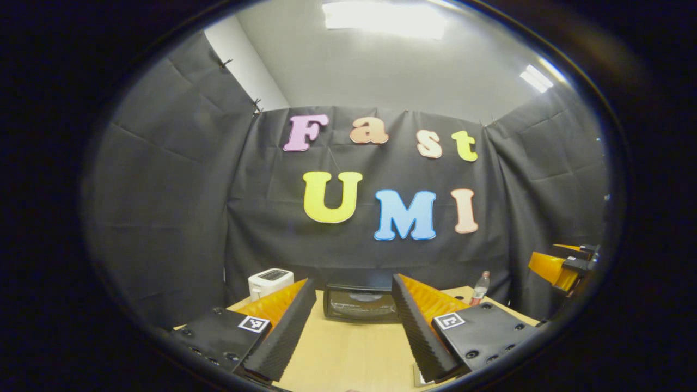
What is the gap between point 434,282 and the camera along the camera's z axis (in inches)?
32.96

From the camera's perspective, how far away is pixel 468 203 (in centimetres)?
96.2

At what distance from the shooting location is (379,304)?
0.53 m

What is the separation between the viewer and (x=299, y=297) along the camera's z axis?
107 millimetres

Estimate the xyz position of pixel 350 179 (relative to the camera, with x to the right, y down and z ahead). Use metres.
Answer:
(0.013, -0.130, 1.034)

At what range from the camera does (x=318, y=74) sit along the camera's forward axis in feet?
6.24

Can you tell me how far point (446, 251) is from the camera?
88.5cm

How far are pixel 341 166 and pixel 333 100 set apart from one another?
1954 mm

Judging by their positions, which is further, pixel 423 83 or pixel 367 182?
pixel 423 83

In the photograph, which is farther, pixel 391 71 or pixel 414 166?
pixel 391 71

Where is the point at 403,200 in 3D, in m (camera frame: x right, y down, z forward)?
(0.325, 0.006, 0.993)

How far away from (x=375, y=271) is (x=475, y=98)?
269.6 cm

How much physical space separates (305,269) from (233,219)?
1.841 ft

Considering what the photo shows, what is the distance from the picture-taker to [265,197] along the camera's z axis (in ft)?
3.27

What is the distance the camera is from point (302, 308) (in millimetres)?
102

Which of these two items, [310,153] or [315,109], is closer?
[310,153]

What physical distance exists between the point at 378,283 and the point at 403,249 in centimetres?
36.3

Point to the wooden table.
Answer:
[354, 354]
